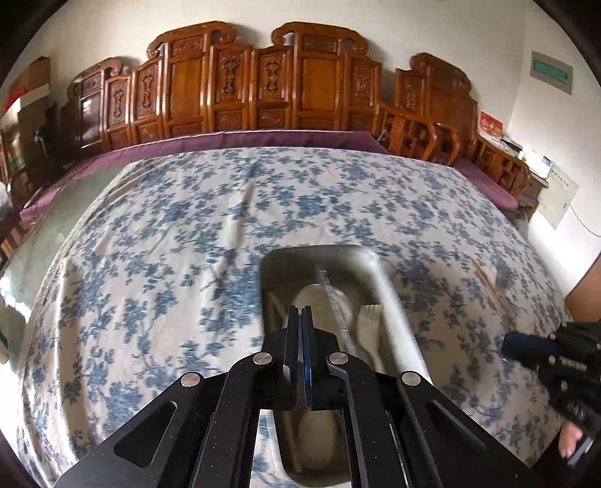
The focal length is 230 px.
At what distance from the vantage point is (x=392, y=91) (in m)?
1.03

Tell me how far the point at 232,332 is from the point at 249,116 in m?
1.14

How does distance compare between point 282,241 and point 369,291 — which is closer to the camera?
point 369,291

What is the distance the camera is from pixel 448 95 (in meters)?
0.99

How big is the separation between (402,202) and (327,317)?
1.042ft

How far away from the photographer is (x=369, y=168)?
516 mm

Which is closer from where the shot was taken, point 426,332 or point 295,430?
point 295,430

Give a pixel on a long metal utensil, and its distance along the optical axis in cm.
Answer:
(335, 304), 21.7 cm

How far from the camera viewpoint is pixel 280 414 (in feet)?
0.54

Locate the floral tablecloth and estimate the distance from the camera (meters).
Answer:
(169, 233), 0.309 meters

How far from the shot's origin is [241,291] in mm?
253

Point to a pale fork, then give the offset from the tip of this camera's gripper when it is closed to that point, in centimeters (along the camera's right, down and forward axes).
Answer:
(369, 319), offset (7.0, 2.9, 8.7)

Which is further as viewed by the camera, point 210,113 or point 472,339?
point 210,113

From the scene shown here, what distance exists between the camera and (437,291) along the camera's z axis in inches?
10.68

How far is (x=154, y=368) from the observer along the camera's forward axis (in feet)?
0.57

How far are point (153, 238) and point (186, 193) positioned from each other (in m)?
0.13

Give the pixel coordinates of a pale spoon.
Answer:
(311, 300)

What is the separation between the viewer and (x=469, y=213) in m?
0.44

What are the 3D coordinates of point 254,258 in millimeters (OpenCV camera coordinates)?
(-58, 4, 288)

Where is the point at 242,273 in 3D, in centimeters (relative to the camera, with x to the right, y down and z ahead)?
(-6.8, 2.2, 26.9)

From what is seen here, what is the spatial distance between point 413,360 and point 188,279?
255 millimetres
